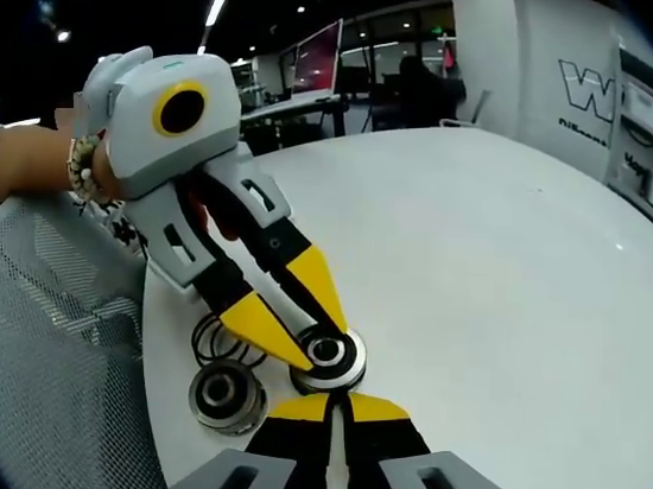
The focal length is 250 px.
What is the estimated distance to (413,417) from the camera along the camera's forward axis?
0.332ft

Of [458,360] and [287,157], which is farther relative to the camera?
[287,157]

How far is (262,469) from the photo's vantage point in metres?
0.044

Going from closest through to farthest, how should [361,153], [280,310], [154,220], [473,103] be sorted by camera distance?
[154,220]
[280,310]
[361,153]
[473,103]

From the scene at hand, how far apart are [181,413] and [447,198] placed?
350 millimetres

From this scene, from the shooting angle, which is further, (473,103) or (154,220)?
(473,103)

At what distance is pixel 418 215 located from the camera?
26.4 cm

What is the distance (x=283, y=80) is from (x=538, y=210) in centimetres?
539.6

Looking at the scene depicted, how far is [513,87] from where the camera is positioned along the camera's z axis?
1349mm

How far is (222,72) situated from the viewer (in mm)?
91

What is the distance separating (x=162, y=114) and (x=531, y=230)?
350 millimetres

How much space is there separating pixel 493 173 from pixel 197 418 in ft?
1.746

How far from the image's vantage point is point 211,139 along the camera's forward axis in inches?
4.39

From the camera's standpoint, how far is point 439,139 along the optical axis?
2.049ft

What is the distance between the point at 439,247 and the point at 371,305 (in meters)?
0.096

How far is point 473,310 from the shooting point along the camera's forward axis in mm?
153

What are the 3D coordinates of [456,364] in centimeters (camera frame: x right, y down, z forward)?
(7.7, 7.0, 12.2)

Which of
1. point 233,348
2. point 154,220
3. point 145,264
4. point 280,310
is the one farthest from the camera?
point 145,264

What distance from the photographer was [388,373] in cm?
12.5

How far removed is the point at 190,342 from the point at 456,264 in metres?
0.221

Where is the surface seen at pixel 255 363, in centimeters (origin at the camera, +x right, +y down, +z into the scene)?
(-4.4, 7.1, 13.6)

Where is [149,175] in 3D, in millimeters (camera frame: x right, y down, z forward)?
(-84, -35, 94)

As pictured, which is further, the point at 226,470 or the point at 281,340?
the point at 281,340
